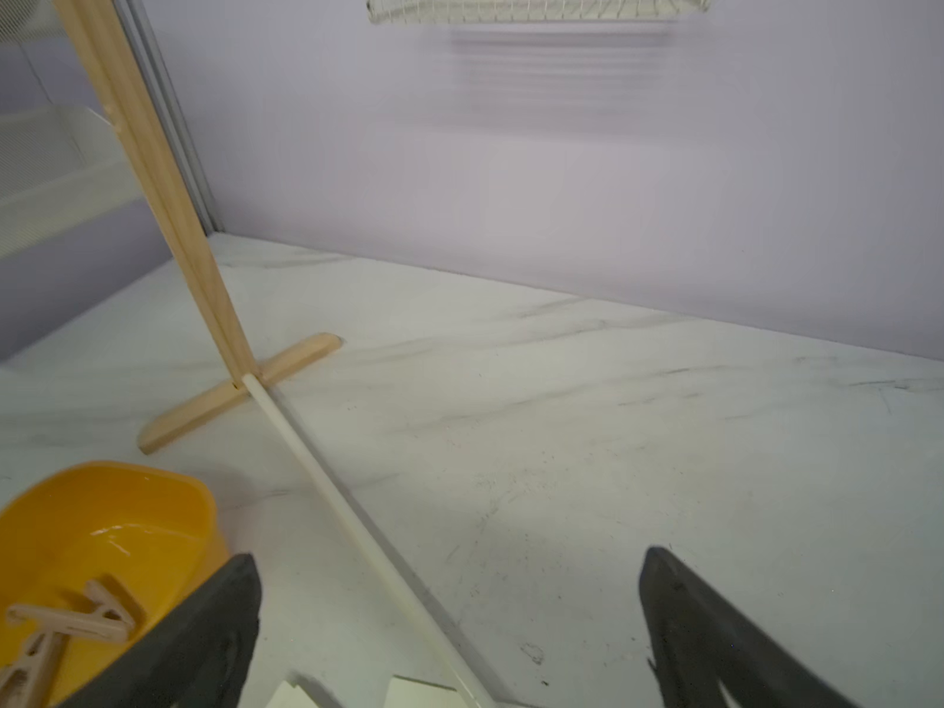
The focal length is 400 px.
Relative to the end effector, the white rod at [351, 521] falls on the left.
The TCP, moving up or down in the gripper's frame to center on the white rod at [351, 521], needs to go 18 cm down.
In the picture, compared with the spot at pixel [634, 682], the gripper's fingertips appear higher.
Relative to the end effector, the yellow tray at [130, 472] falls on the left.
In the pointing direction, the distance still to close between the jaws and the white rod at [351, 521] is 17 cm.
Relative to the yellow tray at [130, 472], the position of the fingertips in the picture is lower.
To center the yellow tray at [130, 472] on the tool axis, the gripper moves 25 cm to the left and 13 cm down.
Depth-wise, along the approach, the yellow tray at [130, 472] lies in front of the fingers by 17 cm.
